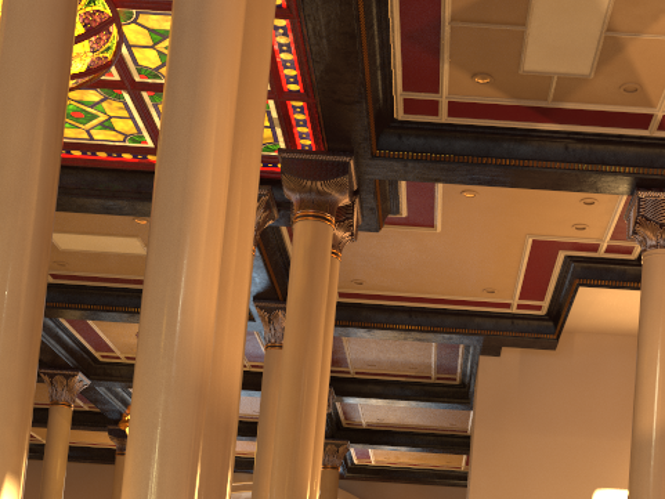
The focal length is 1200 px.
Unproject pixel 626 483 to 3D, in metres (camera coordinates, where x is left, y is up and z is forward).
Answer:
(-4.00, -3.05, 15.89)

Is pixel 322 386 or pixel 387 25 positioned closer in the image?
pixel 387 25

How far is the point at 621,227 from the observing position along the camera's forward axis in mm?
12834

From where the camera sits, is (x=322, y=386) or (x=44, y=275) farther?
(x=322, y=386)

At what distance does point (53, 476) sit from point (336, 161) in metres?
9.93

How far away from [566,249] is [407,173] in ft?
9.72

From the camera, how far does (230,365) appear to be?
21.7 ft

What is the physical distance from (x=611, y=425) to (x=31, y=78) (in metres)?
11.6

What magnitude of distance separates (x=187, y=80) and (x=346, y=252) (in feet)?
26.9

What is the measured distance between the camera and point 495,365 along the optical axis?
16.6 metres

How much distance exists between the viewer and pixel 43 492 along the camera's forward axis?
18.9m

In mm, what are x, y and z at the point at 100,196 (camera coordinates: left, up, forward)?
(2300, 463, 12683)

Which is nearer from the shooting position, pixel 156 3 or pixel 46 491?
pixel 156 3

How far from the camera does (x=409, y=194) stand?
1259 cm

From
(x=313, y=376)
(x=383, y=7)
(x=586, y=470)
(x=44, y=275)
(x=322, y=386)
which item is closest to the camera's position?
(x=44, y=275)

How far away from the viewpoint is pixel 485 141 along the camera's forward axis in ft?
36.4

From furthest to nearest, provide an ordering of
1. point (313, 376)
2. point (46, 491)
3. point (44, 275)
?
point (46, 491), point (313, 376), point (44, 275)

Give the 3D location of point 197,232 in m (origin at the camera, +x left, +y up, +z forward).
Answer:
(0.64, 0.06, 5.94)

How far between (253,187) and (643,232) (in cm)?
531

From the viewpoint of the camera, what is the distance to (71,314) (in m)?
16.6

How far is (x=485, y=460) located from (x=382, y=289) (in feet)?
9.28

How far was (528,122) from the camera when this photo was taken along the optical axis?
10915mm

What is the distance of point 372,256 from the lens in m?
14.3
